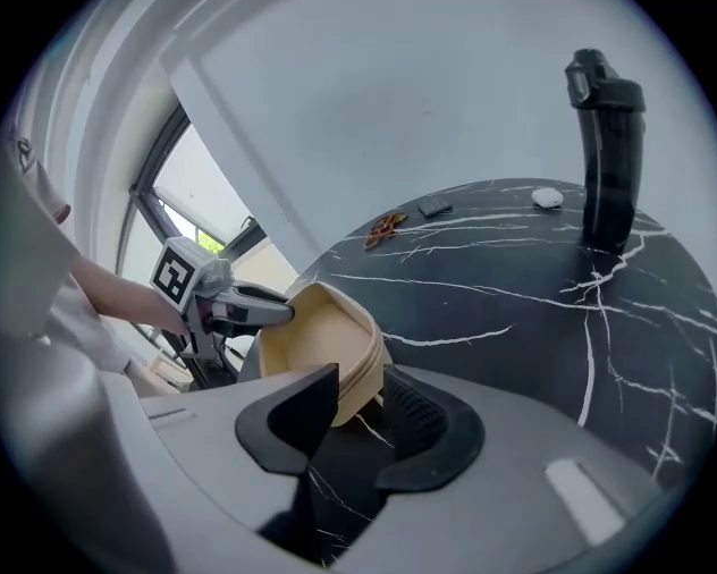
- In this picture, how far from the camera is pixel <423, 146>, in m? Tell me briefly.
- Maybe 0.414 meters.
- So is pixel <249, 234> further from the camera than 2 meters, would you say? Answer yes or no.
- No.
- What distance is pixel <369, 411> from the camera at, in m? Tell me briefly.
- I'd say 0.137 meters.
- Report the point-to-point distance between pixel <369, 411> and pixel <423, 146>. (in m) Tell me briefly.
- 0.637 meters
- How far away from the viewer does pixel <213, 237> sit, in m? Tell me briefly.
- The depth is 1.147 meters.
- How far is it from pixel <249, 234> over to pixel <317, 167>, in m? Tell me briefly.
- ~0.637 meters
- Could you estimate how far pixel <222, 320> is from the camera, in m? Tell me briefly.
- The depth is 0.201 meters.
